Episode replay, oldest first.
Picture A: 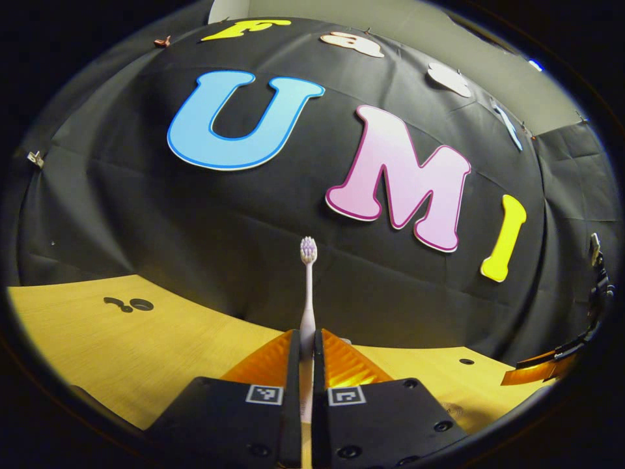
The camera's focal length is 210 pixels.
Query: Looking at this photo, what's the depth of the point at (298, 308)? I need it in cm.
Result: 40.9 centimeters from the camera.
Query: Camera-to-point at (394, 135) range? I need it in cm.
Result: The point at (394, 135) sits about 38.5 centimeters away.
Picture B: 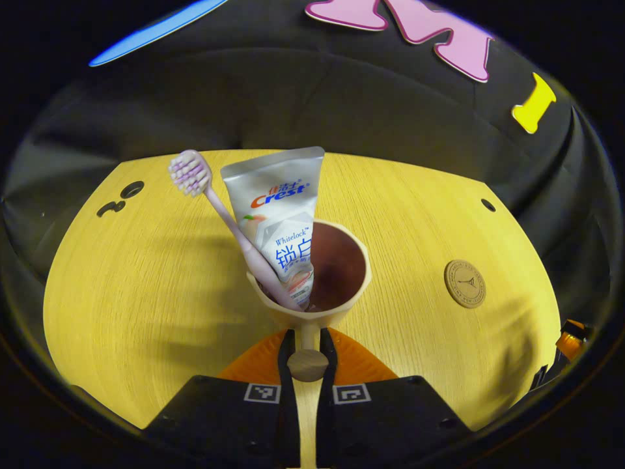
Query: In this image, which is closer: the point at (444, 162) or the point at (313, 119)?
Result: It's the point at (313, 119).
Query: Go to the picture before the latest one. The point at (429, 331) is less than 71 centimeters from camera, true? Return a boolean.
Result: True
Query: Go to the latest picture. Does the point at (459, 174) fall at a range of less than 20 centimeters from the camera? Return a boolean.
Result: False
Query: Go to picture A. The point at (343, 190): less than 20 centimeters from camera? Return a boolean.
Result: False
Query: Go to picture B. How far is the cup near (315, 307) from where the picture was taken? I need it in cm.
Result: I'd estimate 19.6 centimeters.
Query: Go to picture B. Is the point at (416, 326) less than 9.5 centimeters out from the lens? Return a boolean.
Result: False
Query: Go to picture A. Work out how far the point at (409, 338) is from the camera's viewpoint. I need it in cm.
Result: It's roughly 43.4 centimeters from the lens.
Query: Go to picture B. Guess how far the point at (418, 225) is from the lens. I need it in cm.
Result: Close to 30.7 centimeters.
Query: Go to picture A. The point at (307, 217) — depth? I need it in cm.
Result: It's roughly 38.8 centimeters from the lens.
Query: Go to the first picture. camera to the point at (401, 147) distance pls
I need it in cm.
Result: 38.7 centimeters or so.
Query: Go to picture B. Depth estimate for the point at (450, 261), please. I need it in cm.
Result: Approximately 26.8 centimeters.
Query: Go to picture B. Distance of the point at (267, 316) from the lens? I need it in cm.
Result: Its depth is about 18.8 centimeters.
